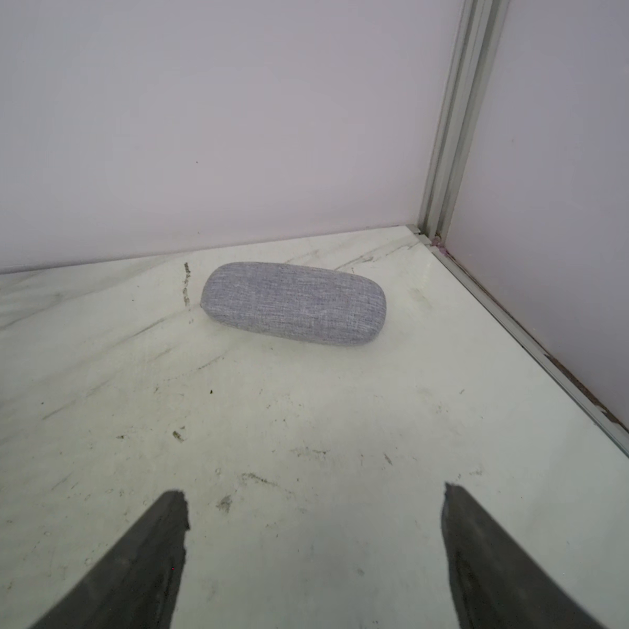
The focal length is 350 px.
The distance from the fingertips to the grey case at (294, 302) is 204 millimetres.
